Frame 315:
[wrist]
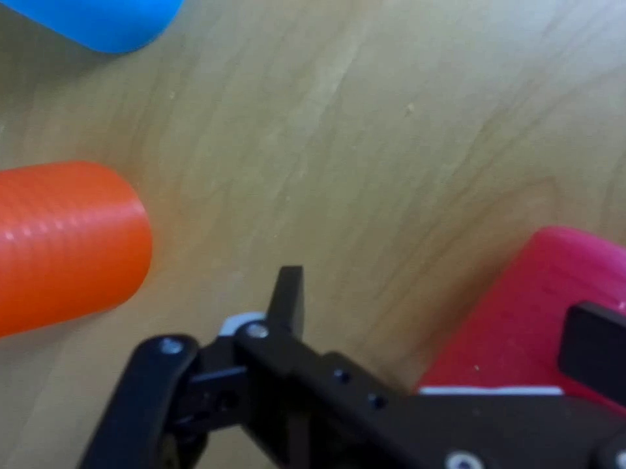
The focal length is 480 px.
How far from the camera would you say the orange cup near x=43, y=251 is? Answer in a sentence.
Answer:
The distance between the lens and the orange cup near x=43, y=251 is 18 centimetres.
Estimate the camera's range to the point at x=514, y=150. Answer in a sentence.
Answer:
The depth at the point at x=514, y=150 is 19 centimetres.
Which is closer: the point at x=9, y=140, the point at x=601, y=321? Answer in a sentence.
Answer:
Depth-wise, of the point at x=9, y=140 and the point at x=601, y=321, the nearer is the point at x=601, y=321.
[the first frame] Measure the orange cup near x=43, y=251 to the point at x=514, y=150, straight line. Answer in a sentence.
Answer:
The distance separating the orange cup near x=43, y=251 and the point at x=514, y=150 is roughly 19 centimetres.
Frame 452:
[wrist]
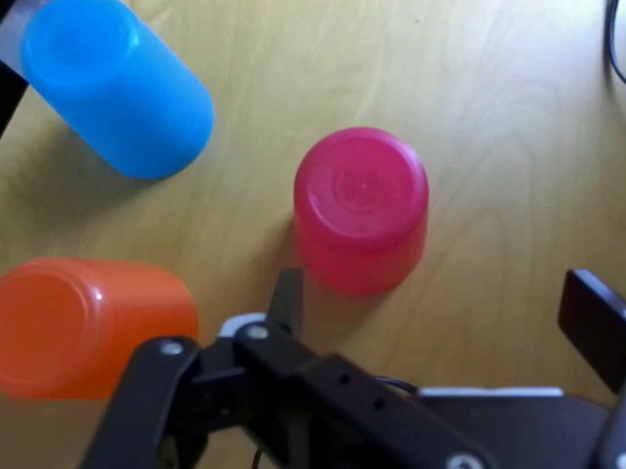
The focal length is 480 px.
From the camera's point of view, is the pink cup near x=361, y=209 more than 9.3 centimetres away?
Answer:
Yep.
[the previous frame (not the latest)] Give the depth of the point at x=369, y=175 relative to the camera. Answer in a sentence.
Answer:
The point at x=369, y=175 lies at roughly 21 centimetres from the camera.
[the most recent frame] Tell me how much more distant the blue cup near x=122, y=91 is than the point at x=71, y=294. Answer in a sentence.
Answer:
From the viewpoint, the blue cup near x=122, y=91 is farther than the point at x=71, y=294 by approximately 3 centimetres.
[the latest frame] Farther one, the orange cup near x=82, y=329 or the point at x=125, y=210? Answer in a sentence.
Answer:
Between the point at x=125, y=210 and the orange cup near x=82, y=329, the one that lies farther from the camera is the point at x=125, y=210.
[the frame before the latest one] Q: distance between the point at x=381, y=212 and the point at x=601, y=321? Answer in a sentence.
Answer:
From the point at x=381, y=212 to the point at x=601, y=321 it is 10 centimetres.
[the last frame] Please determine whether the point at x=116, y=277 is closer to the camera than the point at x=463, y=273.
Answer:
Yep.
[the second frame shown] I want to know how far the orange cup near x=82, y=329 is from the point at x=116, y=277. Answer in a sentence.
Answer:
The estimated distance from the point at x=116, y=277 to the orange cup near x=82, y=329 is 3 centimetres.
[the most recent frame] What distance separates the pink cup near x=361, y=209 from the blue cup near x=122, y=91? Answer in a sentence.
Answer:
The distance from the pink cup near x=361, y=209 to the blue cup near x=122, y=91 is 13 centimetres.
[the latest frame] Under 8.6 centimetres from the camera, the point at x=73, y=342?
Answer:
Nope.
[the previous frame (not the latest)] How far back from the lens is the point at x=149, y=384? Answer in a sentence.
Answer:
Measured from the camera, the point at x=149, y=384 is 10 centimetres away.
